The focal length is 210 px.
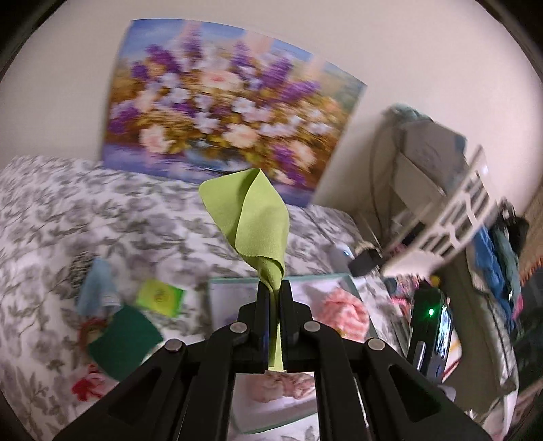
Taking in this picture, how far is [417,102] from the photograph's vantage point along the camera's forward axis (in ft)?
1.461

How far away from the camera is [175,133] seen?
1.324ft

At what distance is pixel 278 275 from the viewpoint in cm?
12.2

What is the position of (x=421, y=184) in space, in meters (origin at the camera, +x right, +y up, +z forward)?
(0.443, 0.142, 0.482)

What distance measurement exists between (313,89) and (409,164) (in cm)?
38.1

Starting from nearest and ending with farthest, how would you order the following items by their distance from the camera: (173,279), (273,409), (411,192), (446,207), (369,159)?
(273,409), (173,279), (446,207), (411,192), (369,159)

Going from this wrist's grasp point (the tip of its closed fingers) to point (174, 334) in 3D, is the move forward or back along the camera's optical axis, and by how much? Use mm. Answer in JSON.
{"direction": "forward", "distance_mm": 115}

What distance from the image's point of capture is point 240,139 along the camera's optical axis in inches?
17.63

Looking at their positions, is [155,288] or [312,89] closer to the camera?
[155,288]

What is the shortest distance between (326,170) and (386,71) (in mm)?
371

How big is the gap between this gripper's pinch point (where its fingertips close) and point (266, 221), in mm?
44

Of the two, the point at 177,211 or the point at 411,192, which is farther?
the point at 411,192

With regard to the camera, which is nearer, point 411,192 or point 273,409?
point 273,409

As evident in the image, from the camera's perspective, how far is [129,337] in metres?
0.180

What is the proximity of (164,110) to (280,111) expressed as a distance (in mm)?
266

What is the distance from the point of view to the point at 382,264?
552mm

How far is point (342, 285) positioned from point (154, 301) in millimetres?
371

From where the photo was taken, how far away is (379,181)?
653 mm

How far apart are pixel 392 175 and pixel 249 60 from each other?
56.3 centimetres

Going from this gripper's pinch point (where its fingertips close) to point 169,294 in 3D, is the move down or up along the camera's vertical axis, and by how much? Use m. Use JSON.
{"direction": "down", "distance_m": 0.053}

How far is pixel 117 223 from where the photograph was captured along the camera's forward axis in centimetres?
32.0

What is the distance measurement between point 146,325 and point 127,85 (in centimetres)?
48.8

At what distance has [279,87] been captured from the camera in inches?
15.01

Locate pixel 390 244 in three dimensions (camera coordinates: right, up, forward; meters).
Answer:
(0.378, -0.036, 0.578)

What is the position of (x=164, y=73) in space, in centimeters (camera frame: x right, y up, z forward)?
(-23.0, 34.6, 30.7)

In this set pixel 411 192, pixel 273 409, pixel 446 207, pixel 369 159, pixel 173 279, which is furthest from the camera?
pixel 369 159

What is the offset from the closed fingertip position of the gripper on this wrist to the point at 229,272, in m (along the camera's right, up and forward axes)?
(-0.072, -0.035, 0.228)
